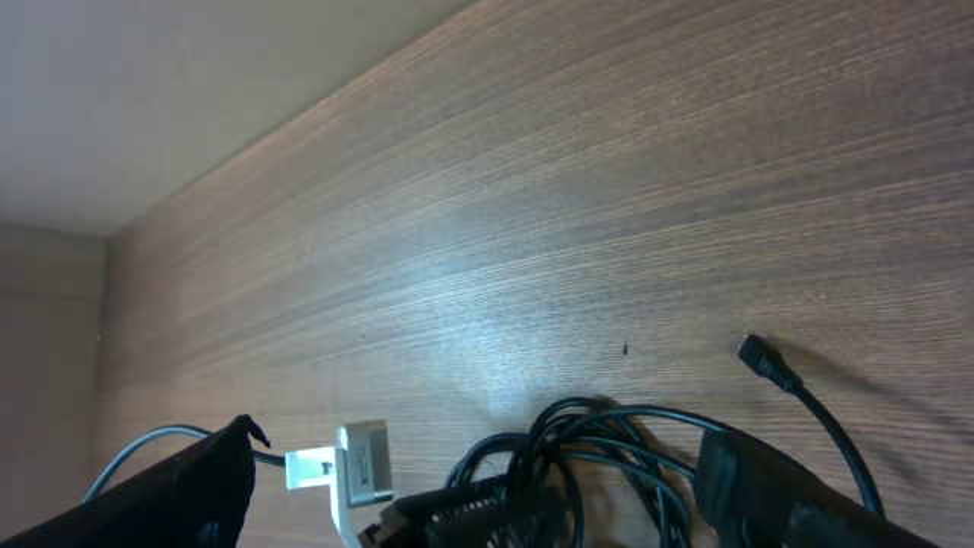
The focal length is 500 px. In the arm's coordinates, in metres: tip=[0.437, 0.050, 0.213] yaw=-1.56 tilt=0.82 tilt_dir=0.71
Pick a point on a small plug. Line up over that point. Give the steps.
Small plug: at (758, 355)
Spot straight below the gripper: (708, 391)
Gap right in the image ≈ 0.027 m
Gap up in the image ≈ 0.020 m
Image right, in the arm's axes = (cos(yaw), sin(yaw)) = (cos(-1.56), sin(-1.56)) = (0.011, -1.000)
Image up, in the arm's axes = (-sin(yaw), cos(yaw)) = (1.000, 0.011)
Move = gap right × image right + gap up × image up = 0.027 × (0.011, -1.000) + 0.020 × (1.000, 0.011) = (0.020, -0.027) m
Goal = tip + move = (0.437, 0.050) + (0.020, -0.027) = (0.457, 0.023) m
Length of the move = √(0.020² + (-0.027)²) = 0.034 m
Already lined up (within 0.02 m)? 0.034 ≥ 0.02, so no
